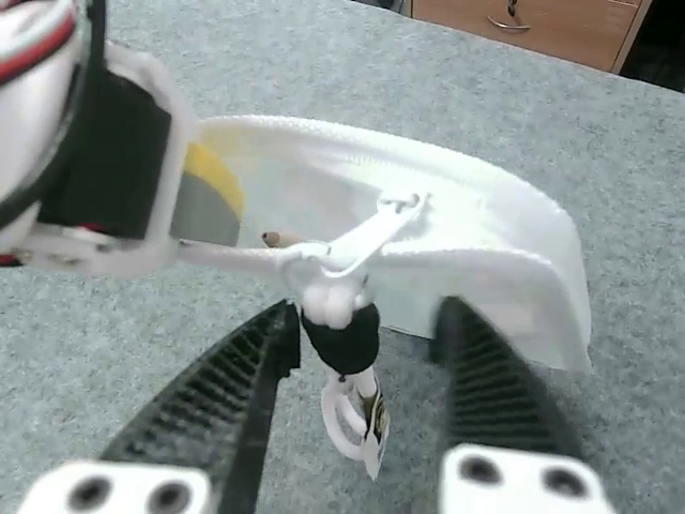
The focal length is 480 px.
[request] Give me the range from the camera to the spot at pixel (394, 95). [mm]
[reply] 426 mm
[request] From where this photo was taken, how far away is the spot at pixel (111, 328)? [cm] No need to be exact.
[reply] 33 cm
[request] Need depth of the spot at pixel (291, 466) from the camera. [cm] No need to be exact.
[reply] 27 cm
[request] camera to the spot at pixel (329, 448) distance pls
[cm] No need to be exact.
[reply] 28 cm
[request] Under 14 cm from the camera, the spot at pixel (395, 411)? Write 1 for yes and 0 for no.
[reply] 0
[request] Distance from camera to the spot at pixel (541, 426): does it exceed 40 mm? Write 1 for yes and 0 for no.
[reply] 1
